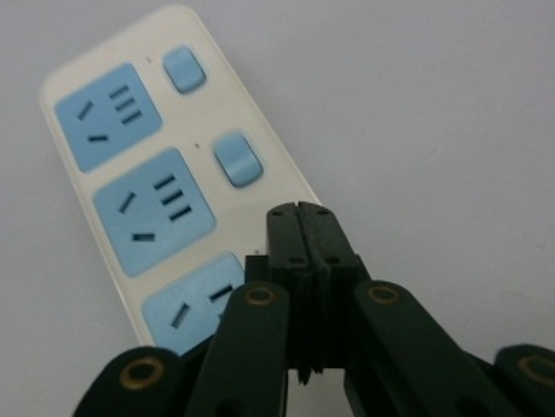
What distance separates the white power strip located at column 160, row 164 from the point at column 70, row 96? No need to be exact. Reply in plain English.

The distance of the white power strip located at column 160, row 164 from the point at column 70, row 96 is about 0.05 m.

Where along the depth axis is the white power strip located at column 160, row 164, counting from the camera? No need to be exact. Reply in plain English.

The photo places the white power strip located at column 160, row 164 at a depth of 0.13 m.

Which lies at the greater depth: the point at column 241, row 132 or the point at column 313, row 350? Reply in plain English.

Between the point at column 241, row 132 and the point at column 313, row 350, the one lying at greater depth is the point at column 241, row 132.

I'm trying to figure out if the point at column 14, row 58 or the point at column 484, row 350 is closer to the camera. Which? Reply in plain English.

The nearer to the camera, of the point at column 14, row 58 and the point at column 484, row 350, is the point at column 484, row 350.

